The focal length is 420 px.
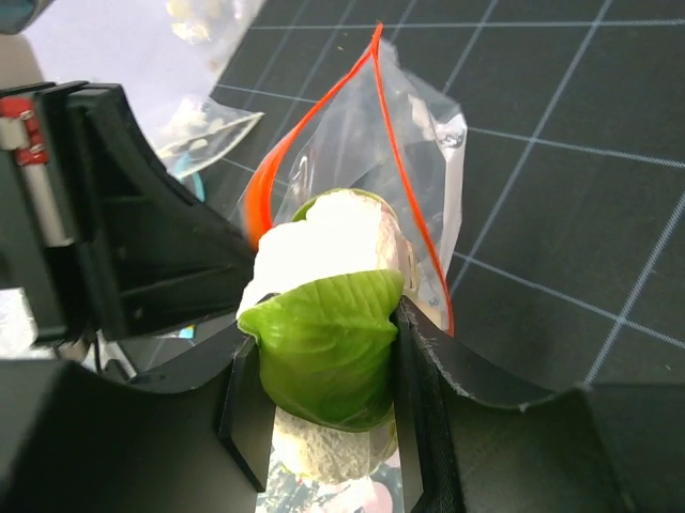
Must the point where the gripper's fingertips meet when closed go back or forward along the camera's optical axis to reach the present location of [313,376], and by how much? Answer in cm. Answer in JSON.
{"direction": "back", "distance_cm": 4.1}

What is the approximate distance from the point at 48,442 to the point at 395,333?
0.301ft

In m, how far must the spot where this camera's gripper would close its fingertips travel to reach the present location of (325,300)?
0.041

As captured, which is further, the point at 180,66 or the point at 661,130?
the point at 180,66

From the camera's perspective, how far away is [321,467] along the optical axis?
0.125 metres

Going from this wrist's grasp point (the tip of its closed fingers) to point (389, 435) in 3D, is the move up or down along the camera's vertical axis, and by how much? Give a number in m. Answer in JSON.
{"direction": "down", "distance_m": 0.038}

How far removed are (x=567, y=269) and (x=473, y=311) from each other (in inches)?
2.76

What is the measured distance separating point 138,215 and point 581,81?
0.331m

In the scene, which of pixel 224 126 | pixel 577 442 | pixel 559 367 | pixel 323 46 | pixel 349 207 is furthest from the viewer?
pixel 224 126

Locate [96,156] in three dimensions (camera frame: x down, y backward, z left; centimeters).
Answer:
(-3.5, -14.5, 8.6)

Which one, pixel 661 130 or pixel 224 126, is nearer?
pixel 661 130

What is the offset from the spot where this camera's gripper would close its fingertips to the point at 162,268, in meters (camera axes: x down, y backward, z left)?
(-0.013, -0.027, 0.074)

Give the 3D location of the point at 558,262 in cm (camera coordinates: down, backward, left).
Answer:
(0.4, -28.8, -14.8)

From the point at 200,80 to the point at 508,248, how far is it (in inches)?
23.78

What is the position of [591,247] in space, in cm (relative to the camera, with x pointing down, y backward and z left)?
(-0.6, -27.9, -16.6)

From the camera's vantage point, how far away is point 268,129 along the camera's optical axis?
54.6 centimetres

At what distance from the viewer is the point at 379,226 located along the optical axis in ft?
0.461

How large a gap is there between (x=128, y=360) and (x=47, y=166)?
48.3 cm

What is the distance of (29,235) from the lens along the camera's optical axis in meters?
0.136

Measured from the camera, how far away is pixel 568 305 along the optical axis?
275 millimetres

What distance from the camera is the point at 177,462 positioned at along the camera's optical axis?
2.04 inches

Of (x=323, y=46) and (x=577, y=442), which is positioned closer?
(x=577, y=442)

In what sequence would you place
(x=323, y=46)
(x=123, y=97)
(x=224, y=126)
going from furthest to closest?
(x=224, y=126), (x=323, y=46), (x=123, y=97)

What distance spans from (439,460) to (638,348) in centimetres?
23.9

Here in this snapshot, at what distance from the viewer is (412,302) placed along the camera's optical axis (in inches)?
5.34

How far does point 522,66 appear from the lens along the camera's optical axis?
0.357m

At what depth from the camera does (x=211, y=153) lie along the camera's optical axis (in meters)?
0.569
